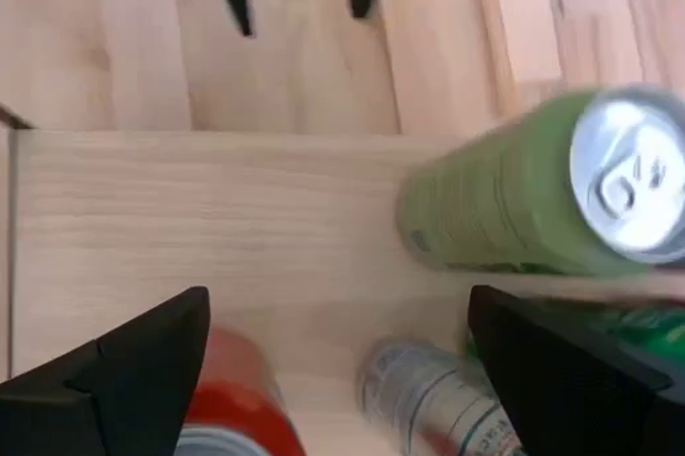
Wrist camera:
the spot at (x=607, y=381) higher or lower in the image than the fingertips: lower
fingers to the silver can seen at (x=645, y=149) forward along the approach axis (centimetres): 3.7
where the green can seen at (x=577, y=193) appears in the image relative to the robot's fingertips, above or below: above
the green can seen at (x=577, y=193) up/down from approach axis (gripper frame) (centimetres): 2.0 up
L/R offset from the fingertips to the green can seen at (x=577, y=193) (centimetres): 7.2 to the right
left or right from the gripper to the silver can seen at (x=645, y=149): right
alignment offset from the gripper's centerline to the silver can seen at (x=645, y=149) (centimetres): 9.6 to the right, then 3.2 up
